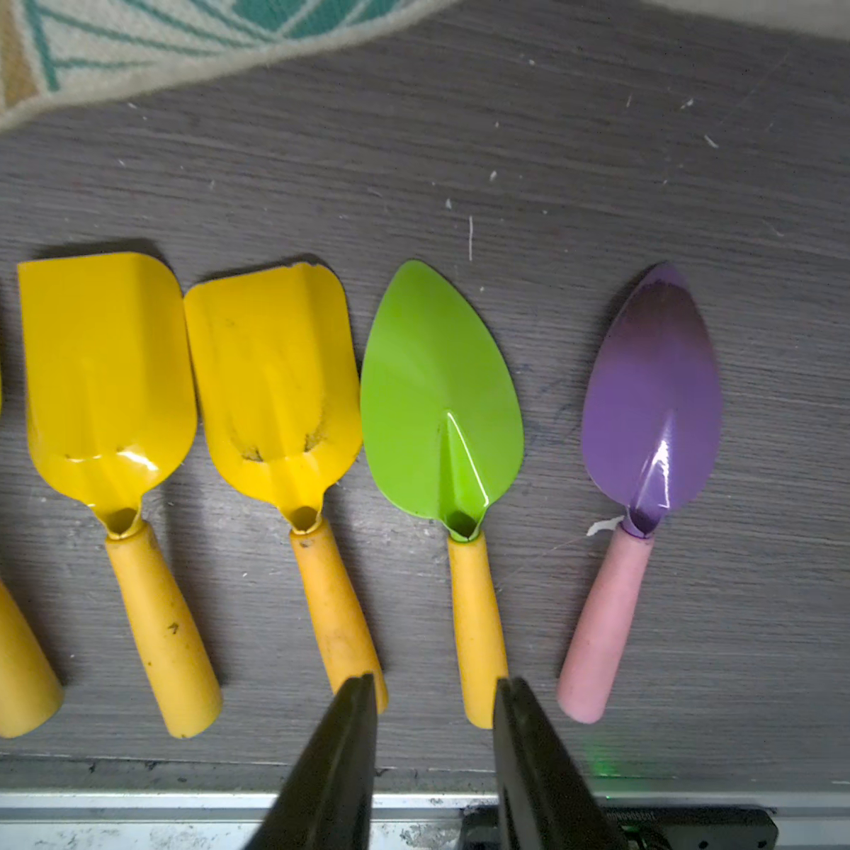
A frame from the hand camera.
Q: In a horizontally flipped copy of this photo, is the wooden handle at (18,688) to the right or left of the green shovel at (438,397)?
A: right
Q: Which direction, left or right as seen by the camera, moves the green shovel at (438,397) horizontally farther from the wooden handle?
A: right
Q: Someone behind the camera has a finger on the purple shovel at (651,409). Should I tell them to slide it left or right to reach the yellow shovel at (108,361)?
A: left
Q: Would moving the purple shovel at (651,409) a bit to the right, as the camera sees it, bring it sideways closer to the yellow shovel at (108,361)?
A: no
